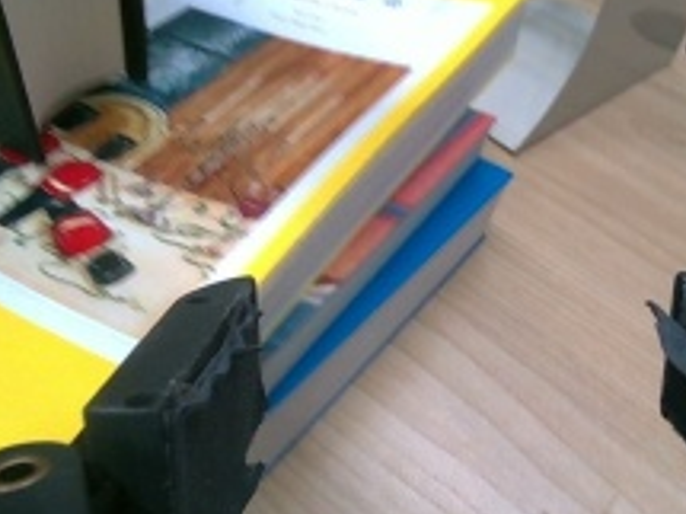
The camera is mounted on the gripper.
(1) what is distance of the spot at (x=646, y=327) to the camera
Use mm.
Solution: Approximately 230 millimetres
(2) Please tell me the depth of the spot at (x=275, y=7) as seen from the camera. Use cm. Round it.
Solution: Approximately 22 centimetres
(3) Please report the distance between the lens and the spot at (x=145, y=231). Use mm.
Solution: Approximately 151 millimetres
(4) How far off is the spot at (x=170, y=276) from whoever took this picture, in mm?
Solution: Approximately 142 millimetres
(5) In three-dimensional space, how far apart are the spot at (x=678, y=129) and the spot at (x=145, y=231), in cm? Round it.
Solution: Approximately 26 centimetres
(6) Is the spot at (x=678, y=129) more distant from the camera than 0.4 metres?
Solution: No
